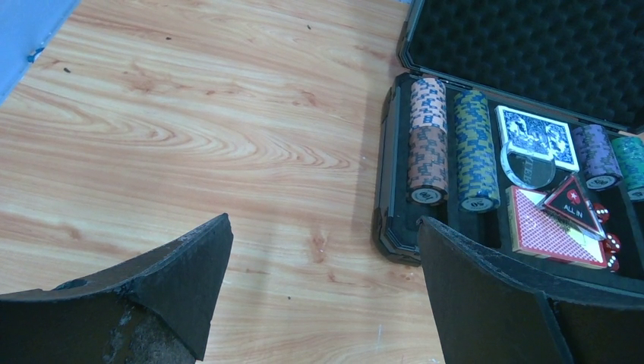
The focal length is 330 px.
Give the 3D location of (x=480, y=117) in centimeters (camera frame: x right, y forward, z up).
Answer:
(16.0, 34.3, 7.1)

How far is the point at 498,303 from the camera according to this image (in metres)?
0.081

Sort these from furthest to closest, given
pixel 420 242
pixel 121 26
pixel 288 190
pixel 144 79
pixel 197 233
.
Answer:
pixel 121 26 > pixel 144 79 > pixel 288 190 > pixel 420 242 > pixel 197 233

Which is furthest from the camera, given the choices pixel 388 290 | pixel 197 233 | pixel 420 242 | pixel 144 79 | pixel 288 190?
pixel 144 79

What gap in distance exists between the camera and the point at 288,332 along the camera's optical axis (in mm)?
276

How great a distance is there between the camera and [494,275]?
84mm

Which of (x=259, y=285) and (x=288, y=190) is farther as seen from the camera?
(x=288, y=190)

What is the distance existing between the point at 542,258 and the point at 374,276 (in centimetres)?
15.5

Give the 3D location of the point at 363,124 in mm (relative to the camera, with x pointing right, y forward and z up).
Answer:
(42, 393, 72)

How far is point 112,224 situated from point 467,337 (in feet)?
0.974

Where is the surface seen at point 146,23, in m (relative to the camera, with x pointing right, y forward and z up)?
(-0.218, 0.392, 0.196)

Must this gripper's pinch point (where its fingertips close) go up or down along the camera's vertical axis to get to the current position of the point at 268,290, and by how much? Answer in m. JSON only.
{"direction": "down", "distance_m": 0.076}

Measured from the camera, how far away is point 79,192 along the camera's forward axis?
29.1cm

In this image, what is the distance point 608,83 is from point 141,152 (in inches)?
21.61

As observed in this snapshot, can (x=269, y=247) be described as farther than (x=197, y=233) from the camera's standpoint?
Yes

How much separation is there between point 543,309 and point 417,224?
250 millimetres

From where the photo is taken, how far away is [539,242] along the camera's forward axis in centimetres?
29.7

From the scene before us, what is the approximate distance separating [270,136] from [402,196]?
0.514ft

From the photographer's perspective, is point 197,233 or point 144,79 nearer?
point 197,233

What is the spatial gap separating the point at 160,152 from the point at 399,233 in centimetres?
24.3

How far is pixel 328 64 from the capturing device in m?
0.425

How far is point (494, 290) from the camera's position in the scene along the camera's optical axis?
0.274ft

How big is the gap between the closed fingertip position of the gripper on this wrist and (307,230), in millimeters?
174

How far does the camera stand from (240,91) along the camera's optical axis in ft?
1.237

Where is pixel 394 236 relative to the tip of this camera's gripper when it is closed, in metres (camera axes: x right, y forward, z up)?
(0.058, 0.130, -0.026)

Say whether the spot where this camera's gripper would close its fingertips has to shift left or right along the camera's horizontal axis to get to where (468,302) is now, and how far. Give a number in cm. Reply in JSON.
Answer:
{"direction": "right", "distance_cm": 4.4}

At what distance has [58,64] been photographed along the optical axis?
1.124 feet
